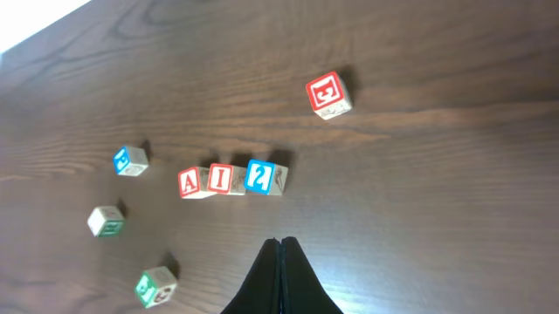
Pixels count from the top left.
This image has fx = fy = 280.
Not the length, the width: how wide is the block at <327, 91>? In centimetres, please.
Approx. 3.3 cm.
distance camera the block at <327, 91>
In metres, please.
Approx. 0.253 m.
